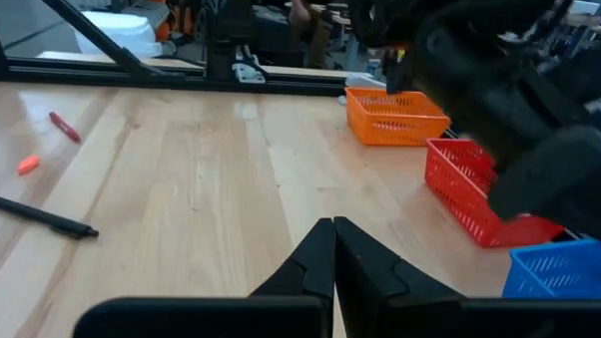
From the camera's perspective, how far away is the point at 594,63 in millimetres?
187

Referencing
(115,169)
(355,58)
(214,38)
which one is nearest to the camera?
(115,169)

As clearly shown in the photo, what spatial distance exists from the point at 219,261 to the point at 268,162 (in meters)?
0.174

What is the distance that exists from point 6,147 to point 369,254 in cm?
47.7

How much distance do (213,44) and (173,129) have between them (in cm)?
20.0

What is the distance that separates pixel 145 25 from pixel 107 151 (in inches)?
76.94

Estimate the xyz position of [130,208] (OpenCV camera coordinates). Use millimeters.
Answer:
(-170, 40, 320)

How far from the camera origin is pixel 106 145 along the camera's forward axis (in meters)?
0.410

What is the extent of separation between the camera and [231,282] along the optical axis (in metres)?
0.264

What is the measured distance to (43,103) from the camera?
0.482 m

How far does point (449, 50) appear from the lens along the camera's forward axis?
0.224m

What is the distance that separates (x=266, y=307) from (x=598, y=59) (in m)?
0.245

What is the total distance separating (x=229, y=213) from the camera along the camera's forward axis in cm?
33.3

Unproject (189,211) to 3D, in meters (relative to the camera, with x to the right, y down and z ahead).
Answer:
(-0.114, 0.044, 0.328)

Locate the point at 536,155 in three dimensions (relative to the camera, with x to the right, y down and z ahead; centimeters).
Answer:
(11.2, -0.7, 15.2)

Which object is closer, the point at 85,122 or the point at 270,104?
the point at 85,122

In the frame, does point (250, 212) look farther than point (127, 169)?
No

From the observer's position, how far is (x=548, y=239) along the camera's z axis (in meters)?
0.349

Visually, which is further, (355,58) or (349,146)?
(355,58)

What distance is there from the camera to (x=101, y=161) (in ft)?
1.246

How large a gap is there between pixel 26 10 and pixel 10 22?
17.78 inches

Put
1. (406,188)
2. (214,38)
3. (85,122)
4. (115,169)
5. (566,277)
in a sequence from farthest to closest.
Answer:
(214,38) > (85,122) > (406,188) > (115,169) > (566,277)

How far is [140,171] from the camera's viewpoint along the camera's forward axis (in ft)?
1.225
